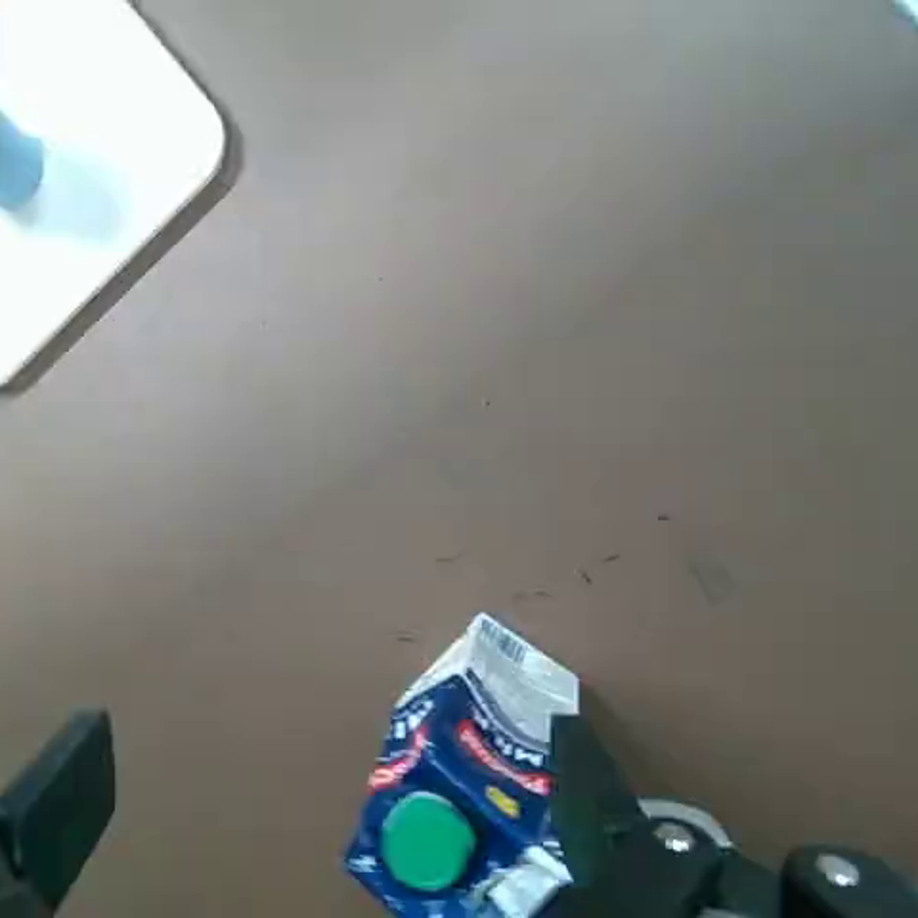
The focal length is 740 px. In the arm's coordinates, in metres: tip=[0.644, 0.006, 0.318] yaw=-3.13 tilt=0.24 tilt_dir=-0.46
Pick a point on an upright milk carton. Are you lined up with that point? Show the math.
Upright milk carton: pixel (463, 786)
Spot straight below the gripper: (471, 544)
Error right in the image: about 0.013 m
Error up in the image: about -0.066 m
Image right, in the arm's axes = (cos(yaw), sin(yaw)) = (cos(-3.13), sin(-3.13)) = (-1.000, -0.012)
Image up, in the arm's axes = (-sin(yaw), cos(yaw)) = (0.012, -1.000)
Move = error right * image right + error up * image up = 0.013 * (-1.000, -0.012) + (-0.066) * (0.012, -1.000) = (-0.014, 0.066) m
Goal = tip + move = (0.644, 0.006) + (-0.014, 0.066) = (0.630, 0.072) m
Distance to move = sqrt((-0.014)^2 + 0.066^2) = 0.067 m
Lined up (within 0.02 m)? 0.067 >= 0.02, so no
